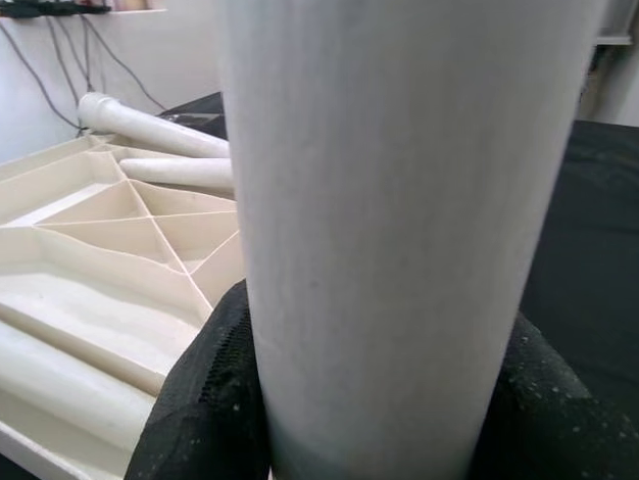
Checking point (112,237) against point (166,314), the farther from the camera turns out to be point (112,237).
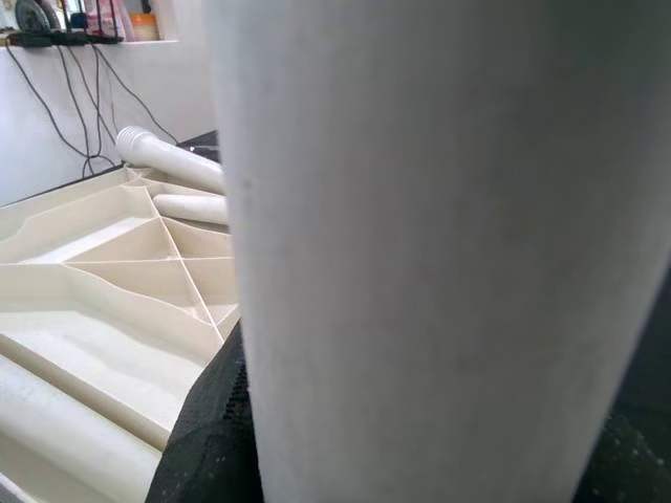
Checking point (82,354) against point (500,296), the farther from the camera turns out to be point (82,354).
